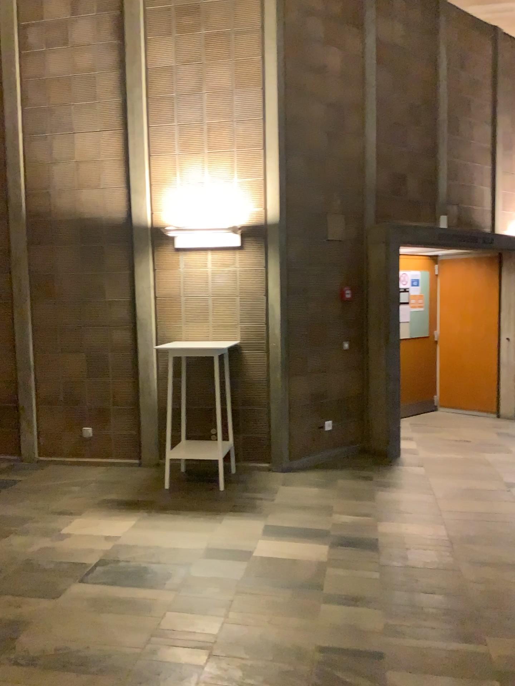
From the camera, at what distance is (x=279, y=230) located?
493 centimetres

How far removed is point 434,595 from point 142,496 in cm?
236

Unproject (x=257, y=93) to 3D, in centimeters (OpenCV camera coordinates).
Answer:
(1, -208, 490)

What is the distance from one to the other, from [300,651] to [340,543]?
1.12 m

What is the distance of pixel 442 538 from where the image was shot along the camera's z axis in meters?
3.62

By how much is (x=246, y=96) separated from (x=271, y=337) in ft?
6.87

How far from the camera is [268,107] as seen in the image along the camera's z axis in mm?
4883

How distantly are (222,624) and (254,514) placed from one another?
54.0 inches

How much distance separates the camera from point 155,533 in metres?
3.75

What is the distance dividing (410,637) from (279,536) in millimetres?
1239

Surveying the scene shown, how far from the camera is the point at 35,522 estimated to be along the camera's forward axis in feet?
13.0

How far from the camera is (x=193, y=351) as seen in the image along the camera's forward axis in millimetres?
4711

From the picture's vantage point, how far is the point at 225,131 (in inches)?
195

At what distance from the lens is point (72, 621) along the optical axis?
2.75 meters

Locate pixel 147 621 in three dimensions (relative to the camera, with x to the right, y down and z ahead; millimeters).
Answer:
(-524, 1378, 2738)

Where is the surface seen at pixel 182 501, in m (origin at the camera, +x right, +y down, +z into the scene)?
(-0.56, 1.26, 4.34)

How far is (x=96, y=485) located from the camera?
4688 millimetres
